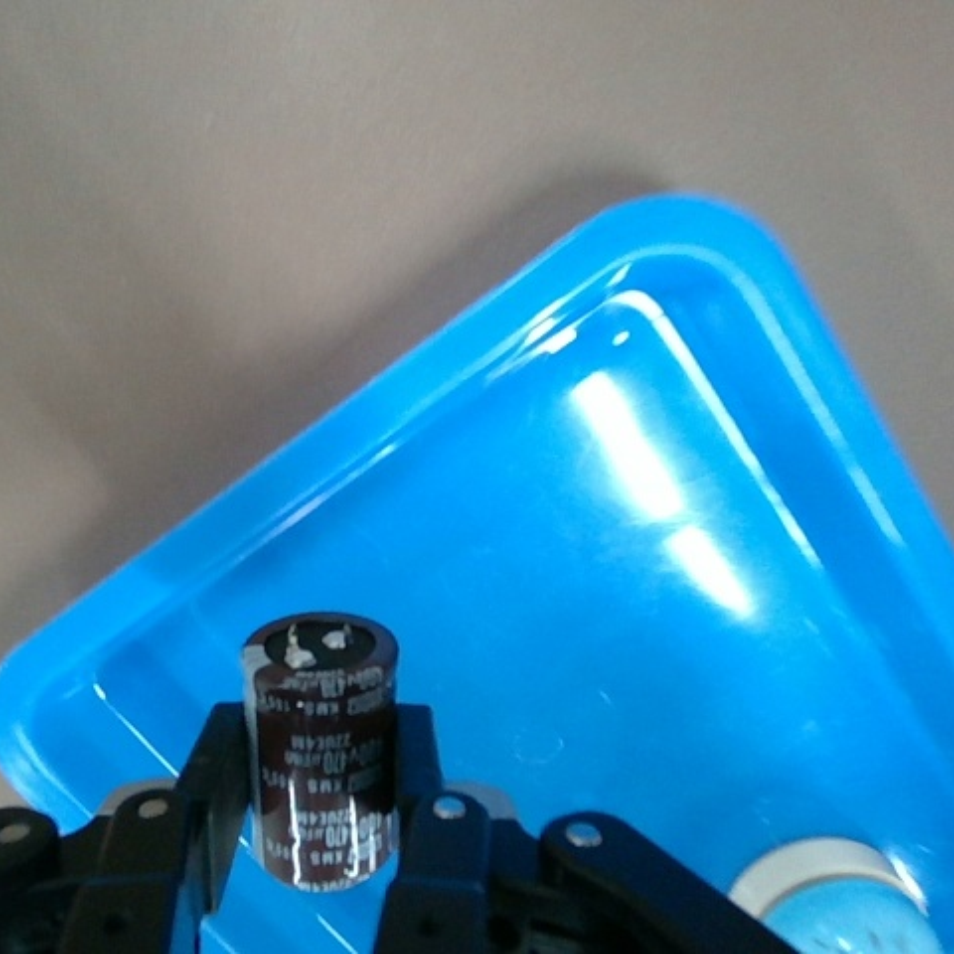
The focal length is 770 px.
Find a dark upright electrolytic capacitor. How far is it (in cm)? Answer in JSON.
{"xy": [318, 696], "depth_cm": 13.8}
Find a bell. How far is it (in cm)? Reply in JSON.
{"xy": [837, 905], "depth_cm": 25.9}
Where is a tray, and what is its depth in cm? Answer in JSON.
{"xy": [660, 577], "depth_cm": 24.3}
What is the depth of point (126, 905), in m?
0.088
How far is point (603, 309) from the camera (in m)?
0.218
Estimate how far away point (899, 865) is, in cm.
27.8
